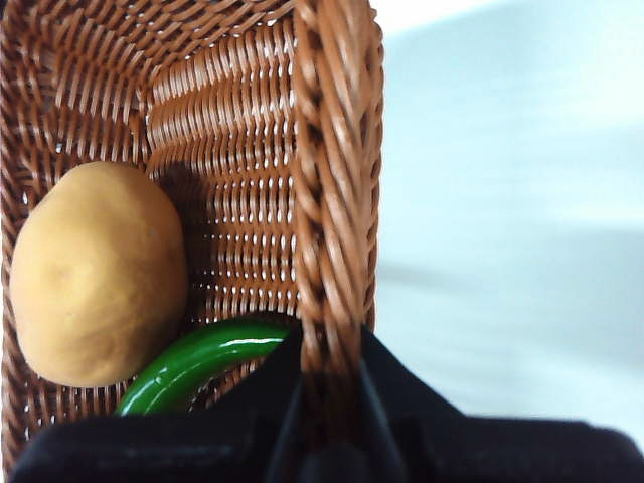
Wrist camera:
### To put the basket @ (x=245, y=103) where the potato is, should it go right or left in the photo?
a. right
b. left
b

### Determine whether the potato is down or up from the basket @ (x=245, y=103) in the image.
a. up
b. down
b

